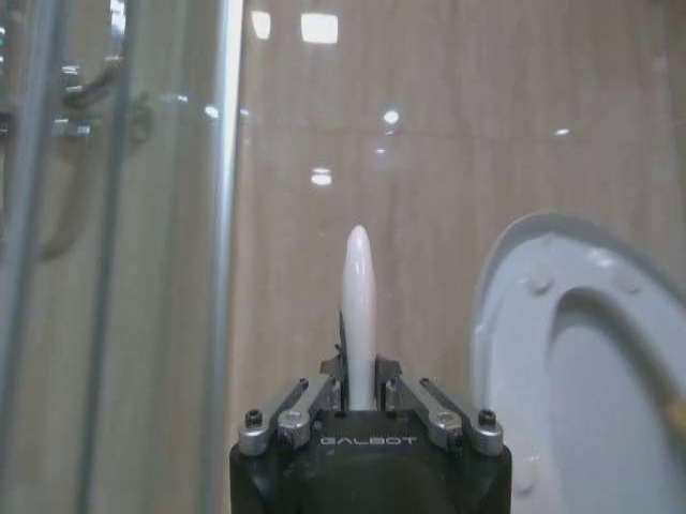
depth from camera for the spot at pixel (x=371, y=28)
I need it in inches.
Roughly 33.5 in.
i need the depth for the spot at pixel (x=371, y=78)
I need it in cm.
Roughly 83.1 cm.
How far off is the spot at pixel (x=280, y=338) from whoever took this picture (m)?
Roughly 0.710 m.
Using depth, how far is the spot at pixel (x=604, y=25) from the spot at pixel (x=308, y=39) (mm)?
Roughly 771 mm.
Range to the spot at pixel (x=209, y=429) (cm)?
Roughly 65.9 cm.
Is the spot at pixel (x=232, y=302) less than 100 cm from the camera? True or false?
True.
